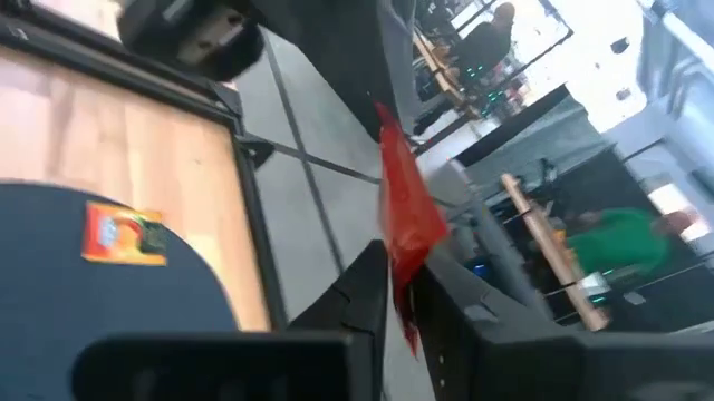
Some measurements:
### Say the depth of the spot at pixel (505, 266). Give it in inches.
It's 95.1 inches away.

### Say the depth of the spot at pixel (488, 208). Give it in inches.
It's 111.2 inches away.

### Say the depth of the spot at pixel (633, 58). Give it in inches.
It's 148.3 inches away.

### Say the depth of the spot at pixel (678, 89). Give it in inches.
It's 141.8 inches away.

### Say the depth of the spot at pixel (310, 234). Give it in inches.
It's 83.6 inches away.

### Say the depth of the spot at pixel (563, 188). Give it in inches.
It's 138.8 inches away.

